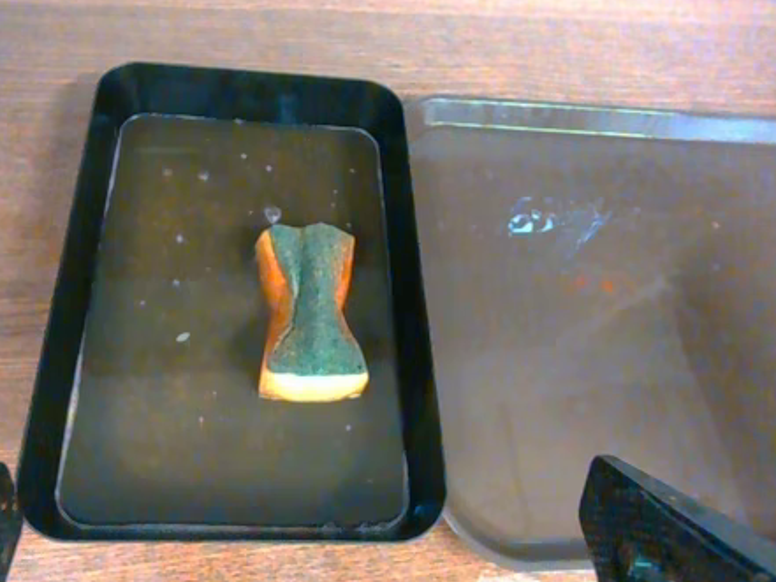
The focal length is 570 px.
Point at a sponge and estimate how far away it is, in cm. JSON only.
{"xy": [312, 370], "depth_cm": 28.4}
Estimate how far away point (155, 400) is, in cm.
29.6
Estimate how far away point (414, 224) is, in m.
0.327
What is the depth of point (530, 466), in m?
0.306
